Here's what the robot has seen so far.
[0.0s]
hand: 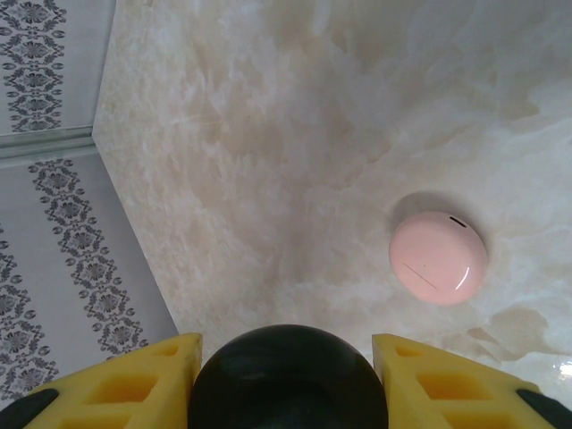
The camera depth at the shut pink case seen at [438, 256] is 17.3cm.
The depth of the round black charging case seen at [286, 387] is 7.4cm.
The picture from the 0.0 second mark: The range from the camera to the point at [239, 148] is 30.1cm.
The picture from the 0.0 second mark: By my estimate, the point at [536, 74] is 13.9cm from the camera.
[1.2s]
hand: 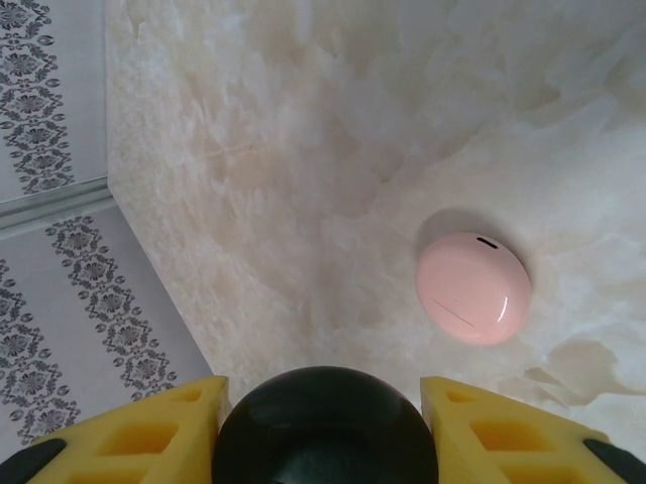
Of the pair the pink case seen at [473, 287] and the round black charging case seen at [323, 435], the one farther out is the pink case.
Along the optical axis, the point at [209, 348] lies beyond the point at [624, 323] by 40.9cm.
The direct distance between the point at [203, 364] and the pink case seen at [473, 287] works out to 58.6cm.
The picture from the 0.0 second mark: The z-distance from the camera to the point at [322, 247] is 26.1cm.
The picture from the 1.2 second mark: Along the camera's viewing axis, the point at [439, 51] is 15.1cm out.
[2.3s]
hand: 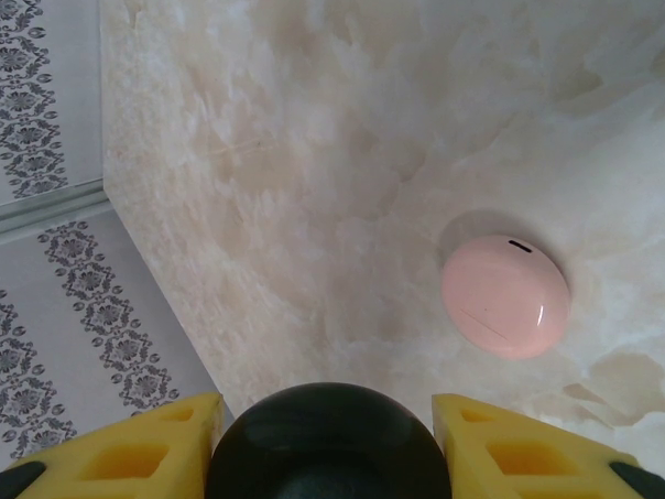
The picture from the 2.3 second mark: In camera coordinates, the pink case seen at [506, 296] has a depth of 15.7cm.
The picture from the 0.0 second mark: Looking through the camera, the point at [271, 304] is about 33.8cm away.
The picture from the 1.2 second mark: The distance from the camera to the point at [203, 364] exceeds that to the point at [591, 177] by 52.4cm.
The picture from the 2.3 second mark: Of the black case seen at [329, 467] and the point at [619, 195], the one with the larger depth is the point at [619, 195].
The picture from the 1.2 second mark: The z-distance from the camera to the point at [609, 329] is 14.3cm.
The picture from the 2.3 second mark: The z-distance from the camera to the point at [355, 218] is 23.4cm.
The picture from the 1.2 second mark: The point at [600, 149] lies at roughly 12.5cm from the camera.
